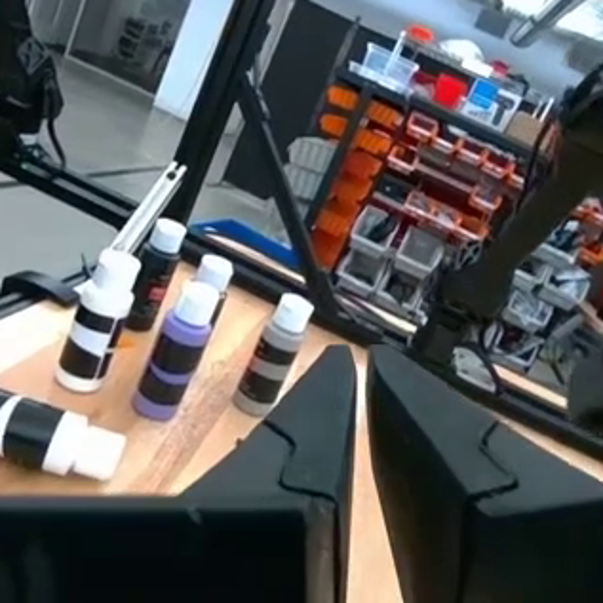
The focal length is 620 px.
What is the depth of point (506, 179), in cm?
220.9
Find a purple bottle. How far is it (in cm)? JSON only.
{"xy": [183, 339], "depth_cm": 41.8}
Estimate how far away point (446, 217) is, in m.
2.362
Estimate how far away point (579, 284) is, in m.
2.156
